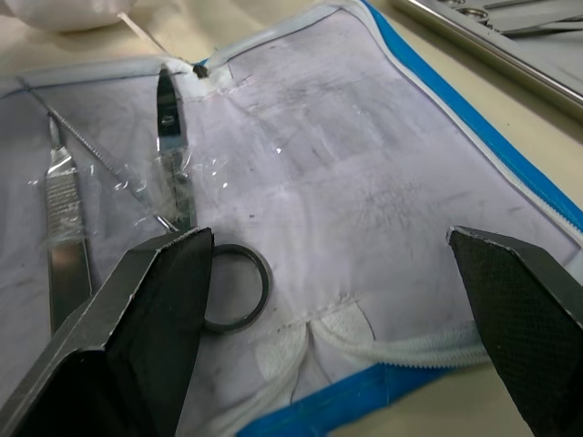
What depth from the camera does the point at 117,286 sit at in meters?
0.06

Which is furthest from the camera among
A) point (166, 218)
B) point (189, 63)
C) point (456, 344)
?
point (189, 63)

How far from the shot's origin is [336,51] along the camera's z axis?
0.16m

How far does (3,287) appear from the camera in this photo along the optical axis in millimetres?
95

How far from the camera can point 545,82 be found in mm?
153

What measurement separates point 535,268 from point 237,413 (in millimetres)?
70

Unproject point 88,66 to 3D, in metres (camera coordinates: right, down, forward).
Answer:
(-0.088, -0.064, 0.151)

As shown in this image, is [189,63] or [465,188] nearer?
[465,188]

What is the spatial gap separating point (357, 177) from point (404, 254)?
3.1cm

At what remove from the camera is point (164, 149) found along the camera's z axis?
0.417 feet

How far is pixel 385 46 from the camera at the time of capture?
0.16m

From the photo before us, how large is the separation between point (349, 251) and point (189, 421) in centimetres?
6.1

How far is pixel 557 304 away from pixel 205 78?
0.15 meters

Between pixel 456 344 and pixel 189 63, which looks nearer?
pixel 456 344

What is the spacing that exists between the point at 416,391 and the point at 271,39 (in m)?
0.16

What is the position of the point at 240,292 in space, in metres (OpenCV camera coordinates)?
(-0.015, 0.022, 0.101)

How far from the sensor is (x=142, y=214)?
0.11 m

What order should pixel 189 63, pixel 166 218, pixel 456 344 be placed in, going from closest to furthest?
pixel 456 344
pixel 166 218
pixel 189 63

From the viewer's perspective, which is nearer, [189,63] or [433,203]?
[433,203]

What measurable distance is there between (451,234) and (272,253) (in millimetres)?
53

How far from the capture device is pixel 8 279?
0.315 feet

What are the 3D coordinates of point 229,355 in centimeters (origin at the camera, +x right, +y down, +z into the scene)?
(-1.6, 3.5, 8.9)

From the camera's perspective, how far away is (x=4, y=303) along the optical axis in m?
0.09
